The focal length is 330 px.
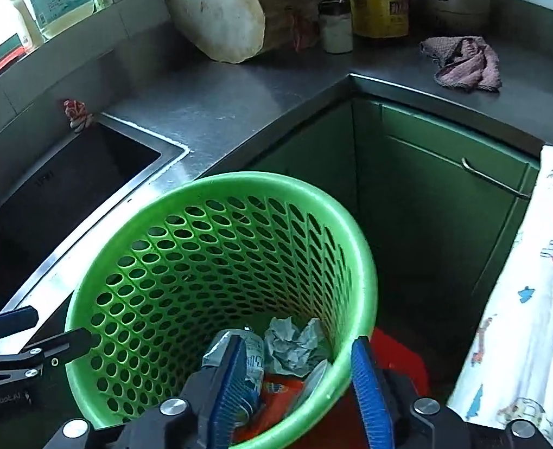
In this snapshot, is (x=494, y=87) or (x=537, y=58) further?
(x=537, y=58)

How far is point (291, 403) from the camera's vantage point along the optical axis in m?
0.358

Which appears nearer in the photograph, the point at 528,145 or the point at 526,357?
the point at 526,357

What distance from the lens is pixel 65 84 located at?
60.9 centimetres

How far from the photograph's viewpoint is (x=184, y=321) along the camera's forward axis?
0.401 meters

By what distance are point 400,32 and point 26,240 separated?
897 mm

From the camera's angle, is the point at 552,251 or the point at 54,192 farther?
the point at 54,192

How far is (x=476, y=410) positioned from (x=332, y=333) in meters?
0.219

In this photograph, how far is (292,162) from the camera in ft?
1.684

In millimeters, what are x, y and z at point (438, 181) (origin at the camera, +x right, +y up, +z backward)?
(277, 79, -526)

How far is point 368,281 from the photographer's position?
220mm

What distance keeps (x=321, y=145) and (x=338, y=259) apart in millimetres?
311

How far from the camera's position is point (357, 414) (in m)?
0.358

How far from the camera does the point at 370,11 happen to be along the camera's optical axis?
0.543 meters

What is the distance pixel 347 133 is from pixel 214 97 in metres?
0.244

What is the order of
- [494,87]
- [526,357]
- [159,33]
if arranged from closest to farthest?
[526,357] → [494,87] → [159,33]

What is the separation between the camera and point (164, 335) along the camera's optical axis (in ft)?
1.216

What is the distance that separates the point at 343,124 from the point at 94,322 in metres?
0.490

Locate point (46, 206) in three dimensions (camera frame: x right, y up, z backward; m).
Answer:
(-0.500, 0.053, -0.604)

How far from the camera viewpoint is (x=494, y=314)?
9.05 inches

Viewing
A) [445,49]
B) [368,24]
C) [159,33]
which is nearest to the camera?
[445,49]

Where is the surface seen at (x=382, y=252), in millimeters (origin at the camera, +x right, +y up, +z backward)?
(254, -65, -775)

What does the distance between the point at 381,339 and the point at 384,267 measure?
0.410 m
